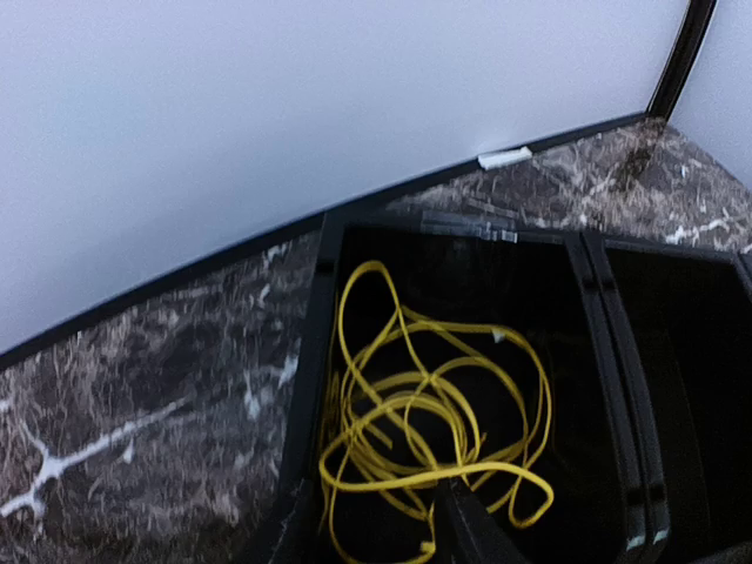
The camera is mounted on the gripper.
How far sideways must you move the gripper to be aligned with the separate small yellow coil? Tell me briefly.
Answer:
Around 0.6 cm right.
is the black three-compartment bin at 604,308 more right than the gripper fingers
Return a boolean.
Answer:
true
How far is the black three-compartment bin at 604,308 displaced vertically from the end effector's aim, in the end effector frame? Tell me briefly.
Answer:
A correction of 1.8 cm up.
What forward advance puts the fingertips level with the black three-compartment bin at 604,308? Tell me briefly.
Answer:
Estimated 6.8 cm.
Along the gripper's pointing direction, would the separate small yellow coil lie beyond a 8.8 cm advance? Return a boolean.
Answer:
false
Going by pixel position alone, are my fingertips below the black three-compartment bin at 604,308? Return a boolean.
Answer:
True.
